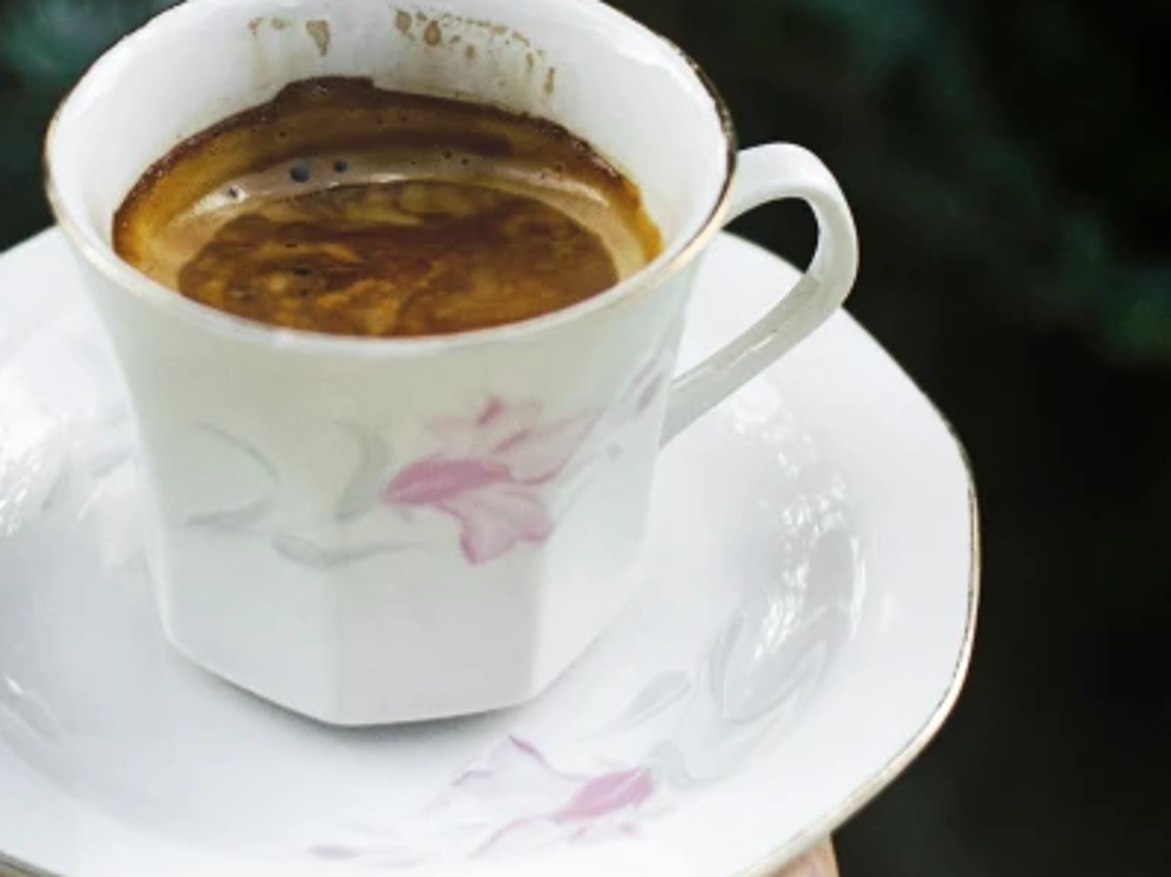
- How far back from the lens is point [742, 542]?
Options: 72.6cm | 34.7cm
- 34.7cm
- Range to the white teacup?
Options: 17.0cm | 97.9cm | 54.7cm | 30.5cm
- 30.5cm
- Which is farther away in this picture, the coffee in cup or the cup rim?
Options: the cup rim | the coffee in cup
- the coffee in cup
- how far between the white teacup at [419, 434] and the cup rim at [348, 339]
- 1.4cm
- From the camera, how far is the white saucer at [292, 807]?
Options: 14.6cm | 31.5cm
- 31.5cm
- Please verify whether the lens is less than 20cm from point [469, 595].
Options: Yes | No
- No
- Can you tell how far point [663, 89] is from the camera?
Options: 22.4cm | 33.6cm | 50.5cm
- 33.6cm
